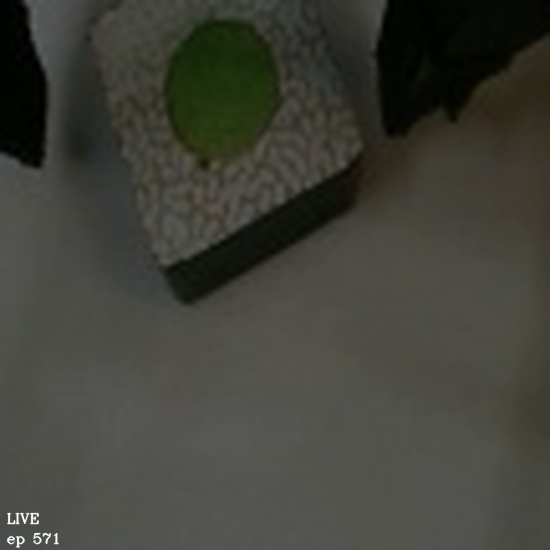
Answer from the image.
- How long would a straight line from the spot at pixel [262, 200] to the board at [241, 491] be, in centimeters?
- That's roughly 3.4 centimeters.
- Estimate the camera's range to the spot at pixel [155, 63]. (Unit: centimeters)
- Estimated at 12.6 centimeters.
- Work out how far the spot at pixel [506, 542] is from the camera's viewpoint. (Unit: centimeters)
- 12.3 centimeters from the camera.
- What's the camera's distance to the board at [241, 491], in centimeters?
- Around 12.6 centimeters.
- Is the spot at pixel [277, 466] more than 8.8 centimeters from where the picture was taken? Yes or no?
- yes
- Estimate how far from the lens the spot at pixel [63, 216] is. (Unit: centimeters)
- Roughly 13.5 centimeters from the viewpoint.
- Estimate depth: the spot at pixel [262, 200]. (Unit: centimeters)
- Roughly 12.2 centimeters.
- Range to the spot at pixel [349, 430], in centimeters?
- Depth: 12.7 centimeters.
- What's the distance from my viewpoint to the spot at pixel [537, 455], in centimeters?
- It's 12.5 centimeters away.
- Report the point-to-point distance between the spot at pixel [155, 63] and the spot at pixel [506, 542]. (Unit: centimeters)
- That's roughly 7.7 centimeters.
